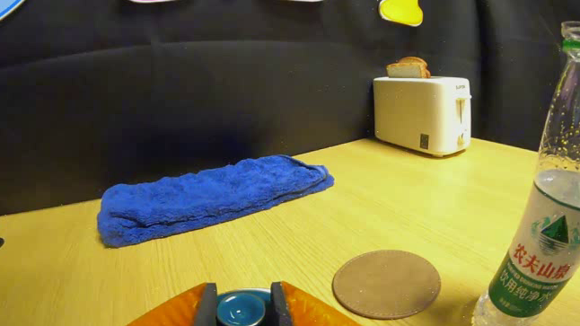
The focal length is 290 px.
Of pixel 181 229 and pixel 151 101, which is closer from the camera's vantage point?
pixel 181 229

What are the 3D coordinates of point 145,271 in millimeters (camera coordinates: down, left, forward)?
(131, 146, 256)

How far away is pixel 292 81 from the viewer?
50.6cm

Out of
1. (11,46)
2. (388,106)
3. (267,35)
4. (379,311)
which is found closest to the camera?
(379,311)

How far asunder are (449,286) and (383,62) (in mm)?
552

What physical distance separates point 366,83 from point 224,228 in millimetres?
466

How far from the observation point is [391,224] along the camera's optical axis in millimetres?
328

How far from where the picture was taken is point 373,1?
1.702ft

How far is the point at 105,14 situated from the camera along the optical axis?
0.953 feet

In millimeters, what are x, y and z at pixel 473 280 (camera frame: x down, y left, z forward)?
(123, -178, 209)

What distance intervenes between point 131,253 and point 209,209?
118mm

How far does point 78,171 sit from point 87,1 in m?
0.30

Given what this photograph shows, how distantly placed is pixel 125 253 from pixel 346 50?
546mm

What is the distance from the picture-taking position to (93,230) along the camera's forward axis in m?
0.33

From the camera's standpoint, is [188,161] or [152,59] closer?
[152,59]

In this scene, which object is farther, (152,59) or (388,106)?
(388,106)

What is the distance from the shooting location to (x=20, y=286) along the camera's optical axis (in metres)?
0.18

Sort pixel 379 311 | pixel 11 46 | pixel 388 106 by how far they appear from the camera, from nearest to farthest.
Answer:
pixel 379 311
pixel 11 46
pixel 388 106

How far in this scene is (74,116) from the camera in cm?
33.5

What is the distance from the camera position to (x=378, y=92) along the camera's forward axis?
61.6 cm

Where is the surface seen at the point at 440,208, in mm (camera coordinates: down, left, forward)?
(69, -203, 348)

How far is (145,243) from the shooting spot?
0.31 metres

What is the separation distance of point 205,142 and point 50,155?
0.865 feet
